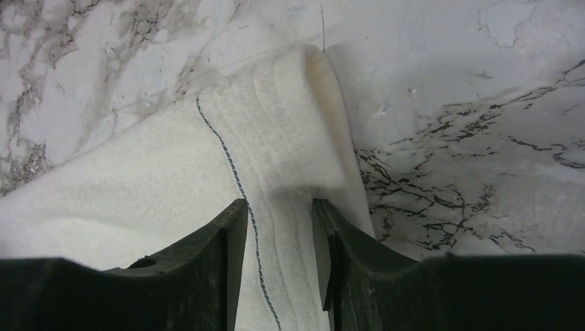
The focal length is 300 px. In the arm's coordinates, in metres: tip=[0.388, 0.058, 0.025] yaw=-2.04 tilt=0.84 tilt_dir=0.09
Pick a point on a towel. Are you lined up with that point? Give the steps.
Towel: at (248, 141)
Going straight down, the gripper lands at: (287, 200)
Error right in the picture ≈ -0.022 m
Error up in the picture ≈ 0.029 m
Picture right, in the arm's axes = (cos(yaw), sin(yaw)) = (cos(-2.04), sin(-2.04)) = (-0.452, -0.892)
Picture up, in the arm's axes = (-sin(yaw), cos(yaw)) = (0.892, -0.452)
Move = error right × picture right + error up × picture up = -0.022 × (-0.452, -0.892) + 0.029 × (0.892, -0.452) = (0.036, 0.007) m
Target = tip + move = (0.388, 0.058) + (0.036, 0.007) = (0.424, 0.065) m
Distance to move = √(0.036² + 0.007²) = 0.037 m
Lined up (within 0.02 m)? 0.037 ≥ 0.02, so no
